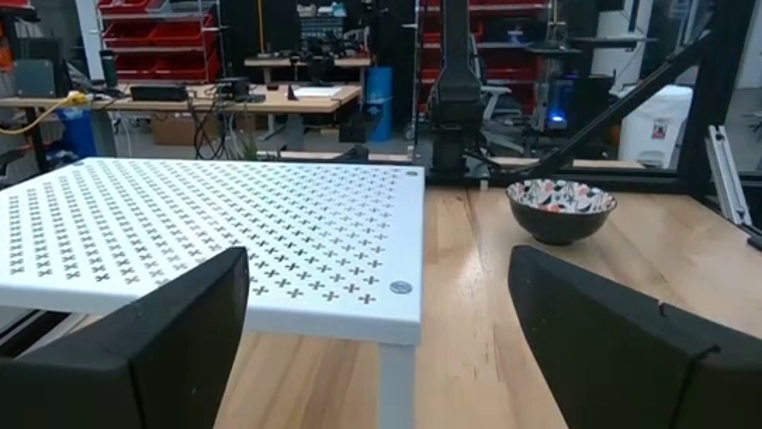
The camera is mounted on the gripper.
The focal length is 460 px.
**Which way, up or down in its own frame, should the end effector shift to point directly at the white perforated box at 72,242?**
Down

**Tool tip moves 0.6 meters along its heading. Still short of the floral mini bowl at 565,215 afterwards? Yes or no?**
No

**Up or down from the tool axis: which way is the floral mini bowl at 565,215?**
Down

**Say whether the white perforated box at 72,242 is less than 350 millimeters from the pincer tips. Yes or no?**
Yes

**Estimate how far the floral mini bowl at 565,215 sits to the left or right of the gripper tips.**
Right 23.1 centimeters

